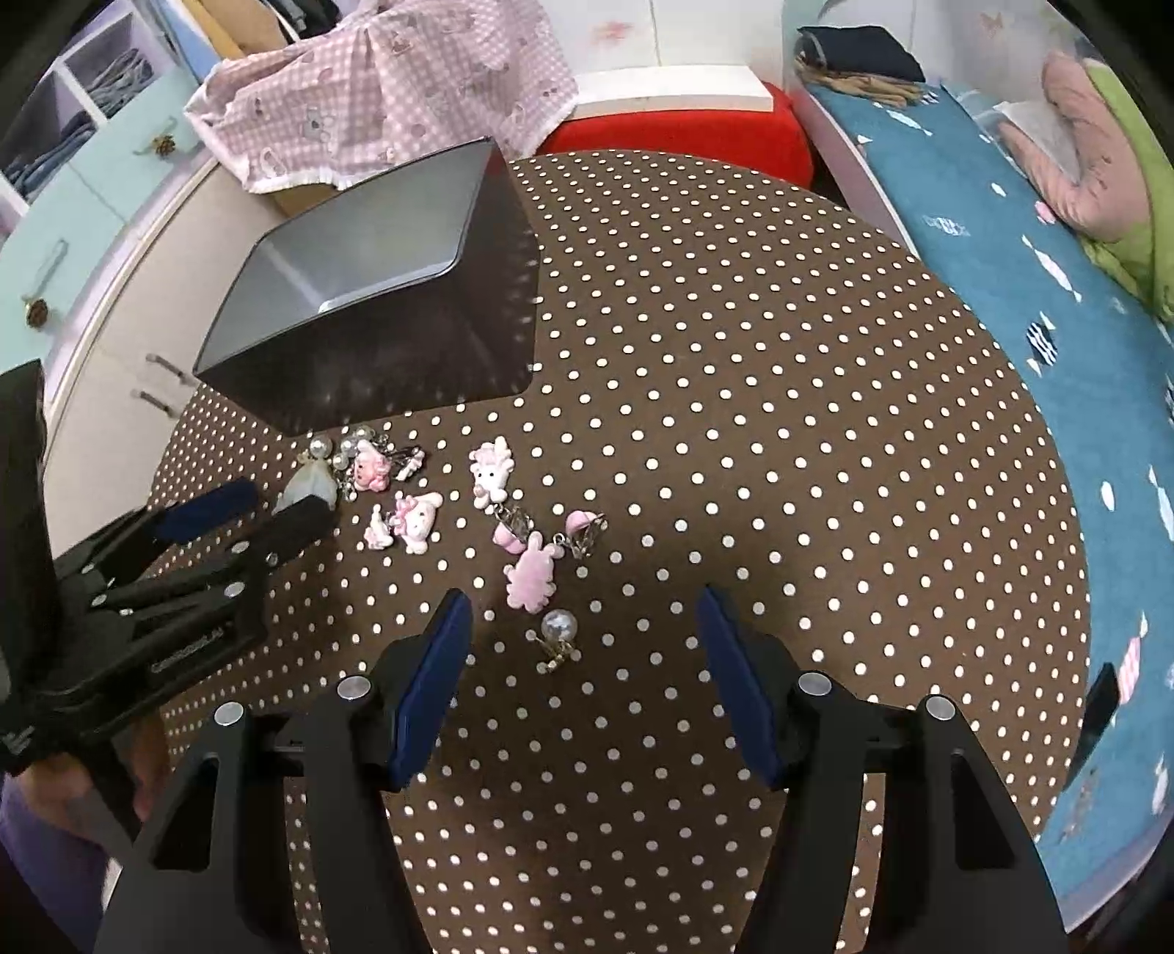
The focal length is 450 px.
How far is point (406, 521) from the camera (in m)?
0.16
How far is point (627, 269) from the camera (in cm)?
19.0
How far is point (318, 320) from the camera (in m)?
0.13
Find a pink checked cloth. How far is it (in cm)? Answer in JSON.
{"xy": [348, 130], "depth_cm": 51.1}
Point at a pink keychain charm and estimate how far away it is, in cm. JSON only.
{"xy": [532, 588], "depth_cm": 14.4}
